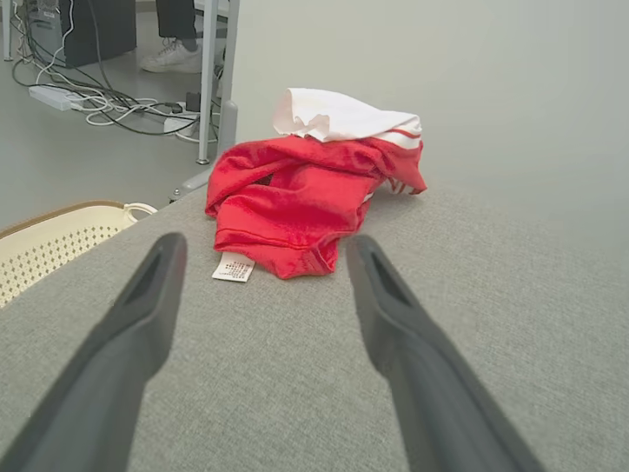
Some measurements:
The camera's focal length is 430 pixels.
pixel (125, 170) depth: 1124 millimetres
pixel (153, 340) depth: 76 millimetres
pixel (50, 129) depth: 1254 millimetres
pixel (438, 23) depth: 711 millimetres
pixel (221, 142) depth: 1073 millimetres
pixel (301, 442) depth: 217 millimetres
